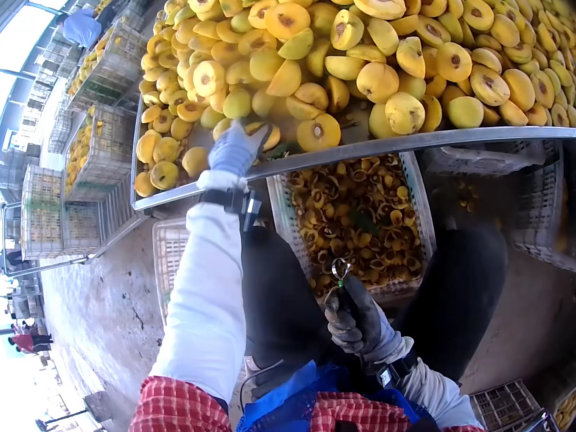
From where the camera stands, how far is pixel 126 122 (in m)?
0.935

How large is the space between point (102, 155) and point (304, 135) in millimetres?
959

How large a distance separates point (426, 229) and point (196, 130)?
579 millimetres

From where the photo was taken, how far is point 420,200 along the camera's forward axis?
45.5cm

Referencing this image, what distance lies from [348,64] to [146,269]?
1381 mm

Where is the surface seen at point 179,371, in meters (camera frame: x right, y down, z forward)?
(-0.106, 0.154, 0.178)

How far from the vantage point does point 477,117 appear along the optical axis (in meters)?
0.258

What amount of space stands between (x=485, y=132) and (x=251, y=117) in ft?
1.450

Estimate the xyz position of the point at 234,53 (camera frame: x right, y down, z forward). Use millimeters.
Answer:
(-102, -323, 379)

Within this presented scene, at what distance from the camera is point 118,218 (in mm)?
1046

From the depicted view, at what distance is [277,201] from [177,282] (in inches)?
13.64

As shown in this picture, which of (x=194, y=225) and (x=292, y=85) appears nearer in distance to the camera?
(x=194, y=225)

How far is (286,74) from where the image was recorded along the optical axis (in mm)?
335

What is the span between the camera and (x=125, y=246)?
1229 mm

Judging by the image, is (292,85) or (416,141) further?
(292,85)

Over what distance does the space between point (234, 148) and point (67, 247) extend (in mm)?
1303

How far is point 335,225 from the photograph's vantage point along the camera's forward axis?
629 mm

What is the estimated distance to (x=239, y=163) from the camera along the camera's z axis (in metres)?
0.332

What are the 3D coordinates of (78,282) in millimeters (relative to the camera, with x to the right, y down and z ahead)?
(-2224, 702, 1702)

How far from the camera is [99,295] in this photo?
1451 mm
